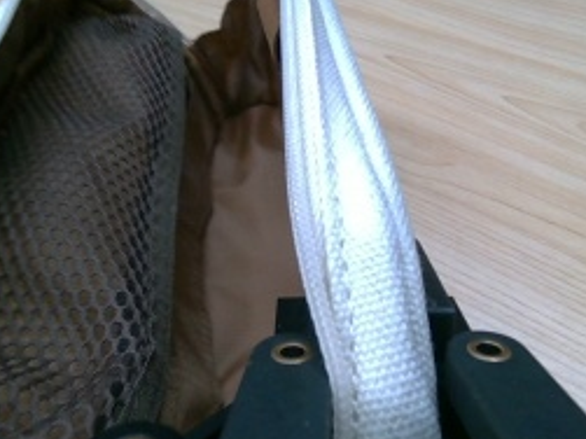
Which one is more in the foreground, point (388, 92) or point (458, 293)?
point (458, 293)
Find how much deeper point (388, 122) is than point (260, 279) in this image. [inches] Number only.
2.3
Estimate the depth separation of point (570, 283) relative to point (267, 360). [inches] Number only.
4.2
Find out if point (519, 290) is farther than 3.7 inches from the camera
Yes.
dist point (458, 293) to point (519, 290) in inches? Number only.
0.9
